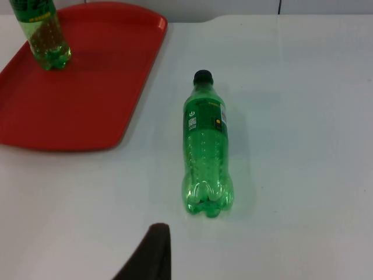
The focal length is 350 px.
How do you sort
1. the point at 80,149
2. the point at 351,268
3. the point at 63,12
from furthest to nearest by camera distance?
the point at 63,12
the point at 80,149
the point at 351,268

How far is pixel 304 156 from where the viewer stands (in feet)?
1.596

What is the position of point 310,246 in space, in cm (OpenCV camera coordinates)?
(14.0, 10.9, 40.4)

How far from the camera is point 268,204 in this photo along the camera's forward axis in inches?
17.43

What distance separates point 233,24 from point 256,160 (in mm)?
340

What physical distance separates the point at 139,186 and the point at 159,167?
41 mm

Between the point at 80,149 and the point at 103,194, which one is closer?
the point at 103,194

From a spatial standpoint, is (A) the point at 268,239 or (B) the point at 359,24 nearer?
(A) the point at 268,239

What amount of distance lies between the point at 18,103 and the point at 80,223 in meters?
0.269

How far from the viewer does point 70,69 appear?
643 millimetres

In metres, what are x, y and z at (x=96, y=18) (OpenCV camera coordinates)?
(-0.184, -0.271, 0.738)

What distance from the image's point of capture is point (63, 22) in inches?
29.44

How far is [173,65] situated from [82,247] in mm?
357

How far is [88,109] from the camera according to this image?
1.877ft

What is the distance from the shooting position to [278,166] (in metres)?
0.479

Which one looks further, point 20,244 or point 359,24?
point 359,24

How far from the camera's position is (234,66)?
623 mm

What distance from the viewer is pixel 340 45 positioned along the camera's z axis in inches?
25.13

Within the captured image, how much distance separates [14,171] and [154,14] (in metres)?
0.405

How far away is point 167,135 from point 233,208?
0.155 m

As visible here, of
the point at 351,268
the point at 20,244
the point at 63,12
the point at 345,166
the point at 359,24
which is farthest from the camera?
the point at 63,12

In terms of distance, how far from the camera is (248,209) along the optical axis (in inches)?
17.31

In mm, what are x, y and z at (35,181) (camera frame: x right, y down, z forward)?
(-206, 43, 489)
